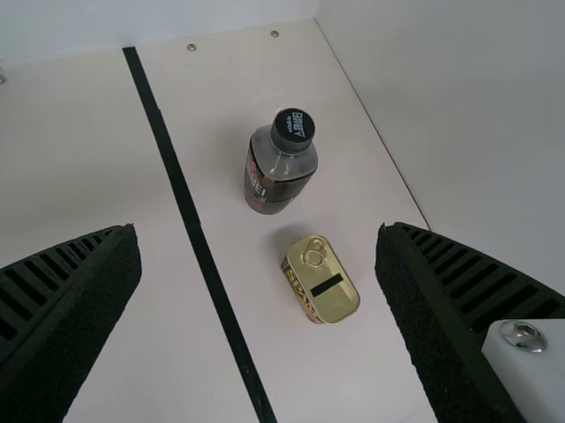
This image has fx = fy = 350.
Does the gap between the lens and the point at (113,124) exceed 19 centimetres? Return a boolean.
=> true
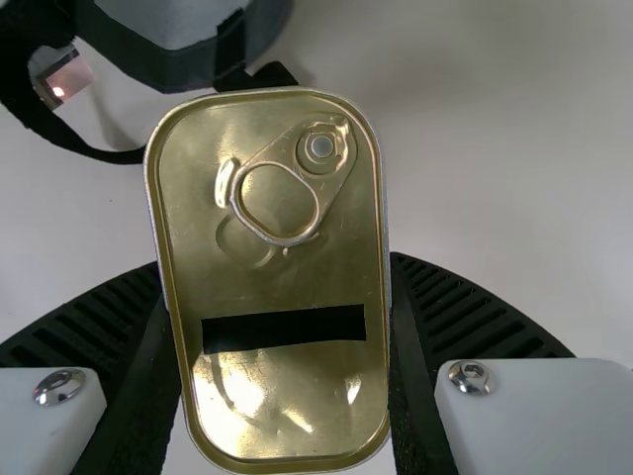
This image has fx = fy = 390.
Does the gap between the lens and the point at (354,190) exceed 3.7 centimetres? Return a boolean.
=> true
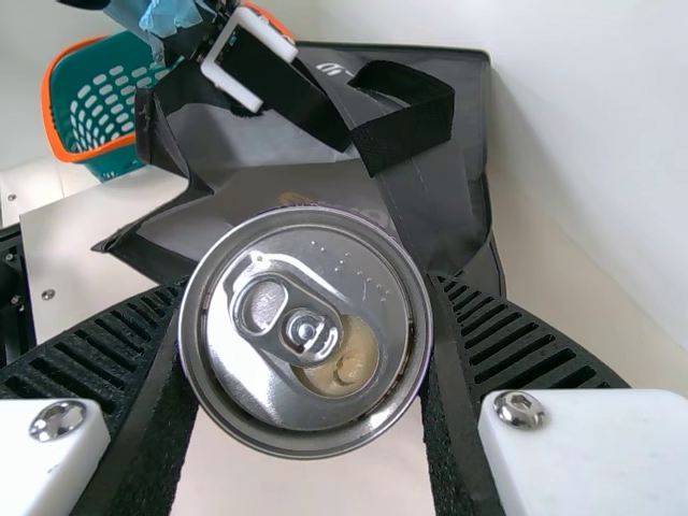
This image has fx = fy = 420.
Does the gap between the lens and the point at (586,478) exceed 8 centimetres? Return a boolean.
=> false
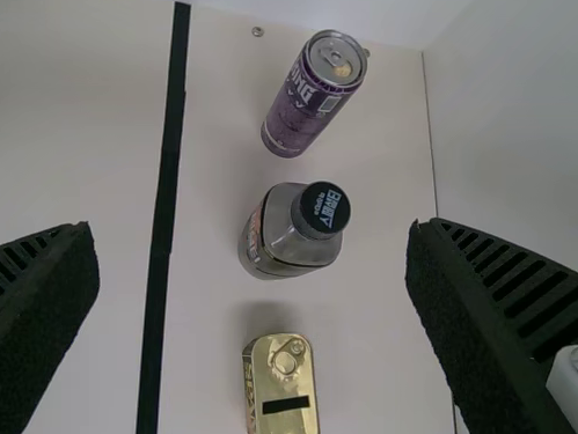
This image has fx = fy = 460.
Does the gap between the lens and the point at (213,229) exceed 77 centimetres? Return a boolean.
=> false
